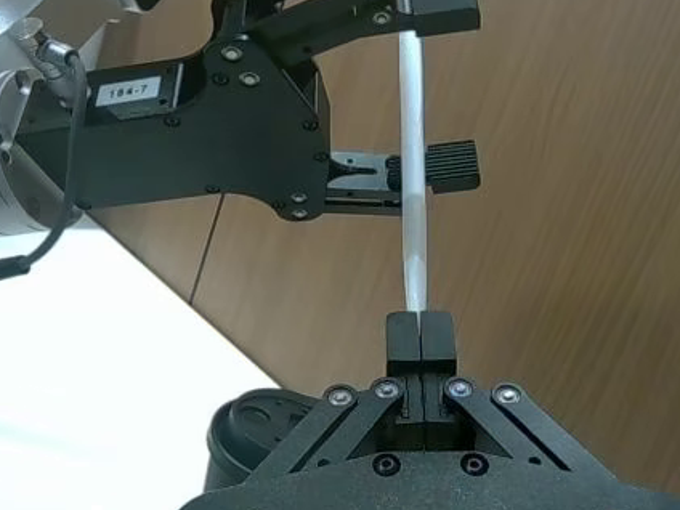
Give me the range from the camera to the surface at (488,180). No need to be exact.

49cm

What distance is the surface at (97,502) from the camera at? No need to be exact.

43cm

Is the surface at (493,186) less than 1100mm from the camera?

yes

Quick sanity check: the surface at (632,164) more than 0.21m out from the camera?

yes

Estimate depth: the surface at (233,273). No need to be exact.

72cm

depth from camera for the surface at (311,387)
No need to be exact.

61cm

